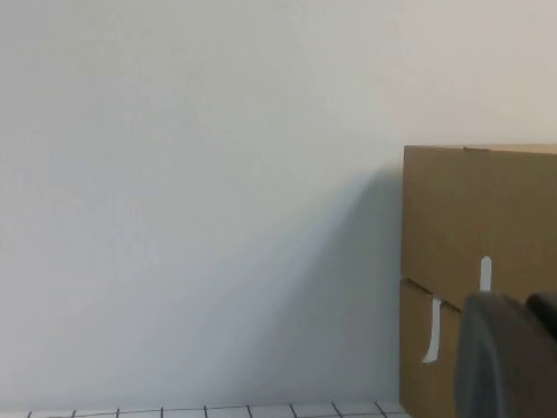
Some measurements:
What's the camera depth reading for pixel (x=459, y=22)? Answer in a sentence.

Pixel (x=459, y=22) lies at roughly 59.2 centimetres from the camera.

Tell me if the plain pale wall near (x=136, y=142) is beyond 130 centimetres from the camera. Yes or no?

No

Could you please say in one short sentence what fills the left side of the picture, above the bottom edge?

It is a plain, pale wall.

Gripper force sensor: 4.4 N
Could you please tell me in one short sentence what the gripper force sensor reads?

The gripper force sensor reads 4.4 N.

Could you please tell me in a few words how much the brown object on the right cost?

Sorry, the photo can't show that.

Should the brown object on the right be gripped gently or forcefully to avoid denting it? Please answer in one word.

Gently.

